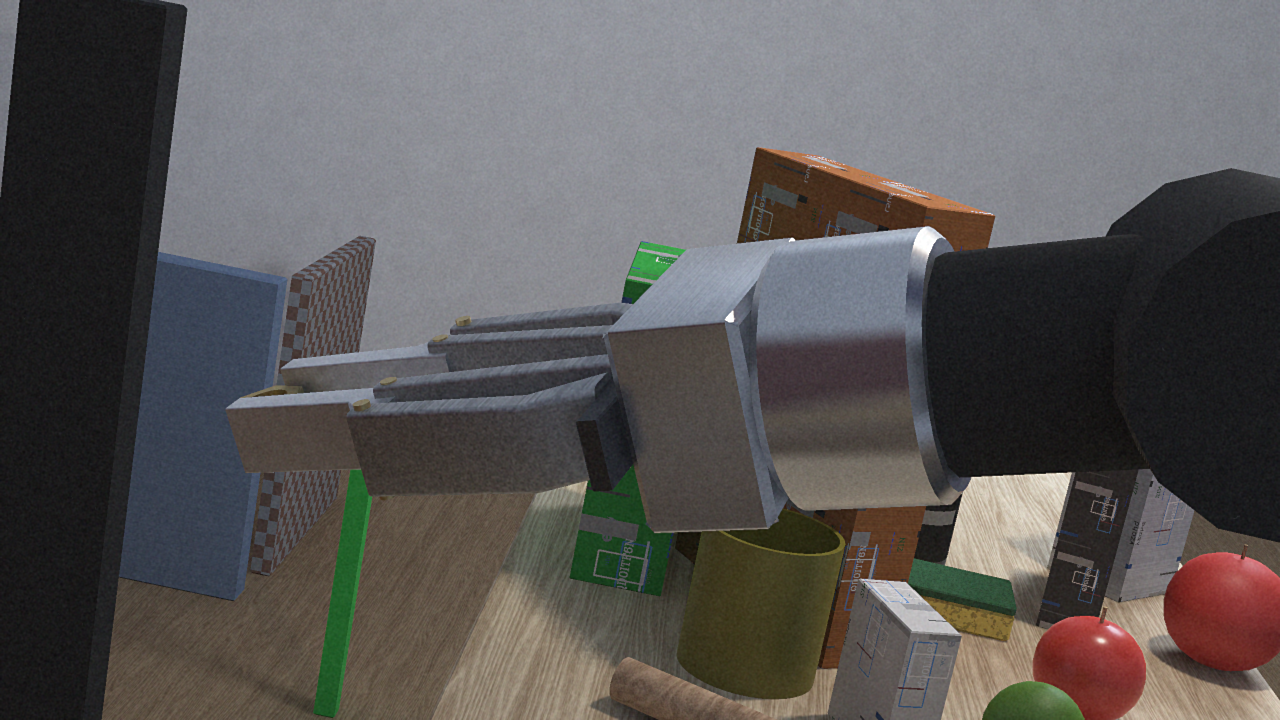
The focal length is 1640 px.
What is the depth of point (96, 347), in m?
2.098
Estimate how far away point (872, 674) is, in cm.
88.8
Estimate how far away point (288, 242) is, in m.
3.961
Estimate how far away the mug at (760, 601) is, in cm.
93.5
